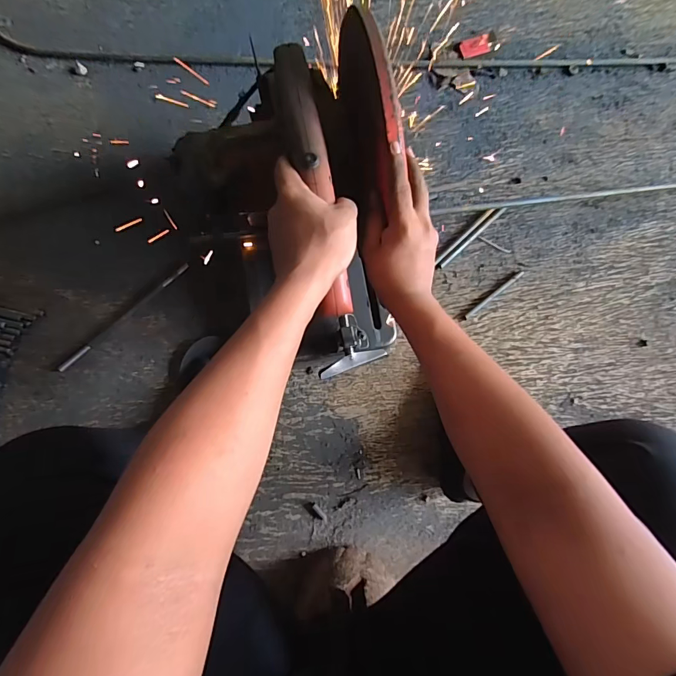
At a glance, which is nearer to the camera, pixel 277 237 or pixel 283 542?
pixel 277 237

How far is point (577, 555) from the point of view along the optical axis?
0.23 metres

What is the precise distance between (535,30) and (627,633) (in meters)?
1.13

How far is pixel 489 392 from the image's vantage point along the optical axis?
305mm

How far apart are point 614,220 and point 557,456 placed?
774 mm

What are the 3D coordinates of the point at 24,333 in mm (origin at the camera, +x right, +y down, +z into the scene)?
(-578, -8, 732)

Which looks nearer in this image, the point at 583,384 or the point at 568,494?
the point at 568,494

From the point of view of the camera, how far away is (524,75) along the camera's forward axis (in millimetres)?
869

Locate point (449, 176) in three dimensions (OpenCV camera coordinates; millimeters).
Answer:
(234, -340, 830)

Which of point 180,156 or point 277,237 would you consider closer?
point 277,237

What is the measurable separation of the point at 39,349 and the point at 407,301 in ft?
2.34

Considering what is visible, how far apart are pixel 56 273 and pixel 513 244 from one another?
35.35 inches

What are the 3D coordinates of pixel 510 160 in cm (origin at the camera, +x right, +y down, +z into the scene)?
(36.5, -37.8, 83.6)

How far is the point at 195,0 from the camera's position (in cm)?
87.3

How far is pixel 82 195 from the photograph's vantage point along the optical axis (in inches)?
30.54

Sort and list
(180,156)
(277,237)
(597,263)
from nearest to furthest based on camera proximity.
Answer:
1. (277,237)
2. (180,156)
3. (597,263)

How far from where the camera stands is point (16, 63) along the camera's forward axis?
2.728 feet

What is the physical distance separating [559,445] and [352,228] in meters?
0.23

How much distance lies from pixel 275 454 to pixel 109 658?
579mm

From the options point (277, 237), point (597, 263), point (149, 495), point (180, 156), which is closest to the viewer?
point (149, 495)

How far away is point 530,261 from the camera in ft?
2.62

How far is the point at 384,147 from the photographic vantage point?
15.02 inches

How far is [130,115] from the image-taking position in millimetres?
823
